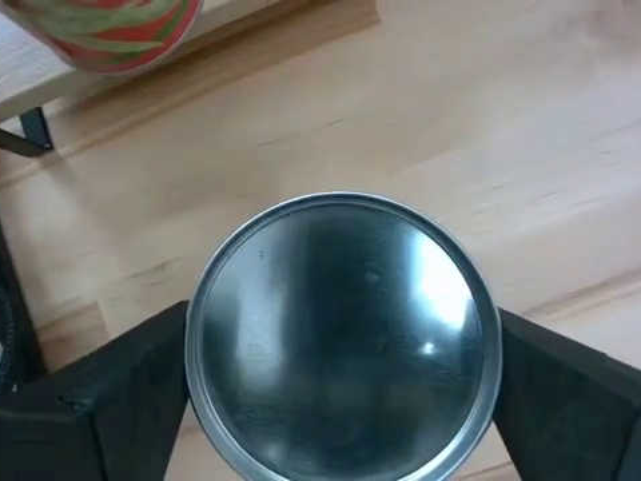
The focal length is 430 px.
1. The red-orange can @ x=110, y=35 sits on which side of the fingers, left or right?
Left, I think.
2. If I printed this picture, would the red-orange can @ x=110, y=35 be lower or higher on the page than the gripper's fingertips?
In the picture, the red-orange can @ x=110, y=35 appears higher than the gripper's fingertips.
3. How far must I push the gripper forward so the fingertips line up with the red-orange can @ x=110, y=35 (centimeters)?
Looks like 5.3 centimeters.
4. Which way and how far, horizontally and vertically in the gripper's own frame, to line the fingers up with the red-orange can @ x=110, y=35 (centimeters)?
It's 6.8 centimeters to the left and 7.1 centimeters up in the gripper's frame.
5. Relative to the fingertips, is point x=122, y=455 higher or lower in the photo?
Point x=122, y=455 is lower in the photo.
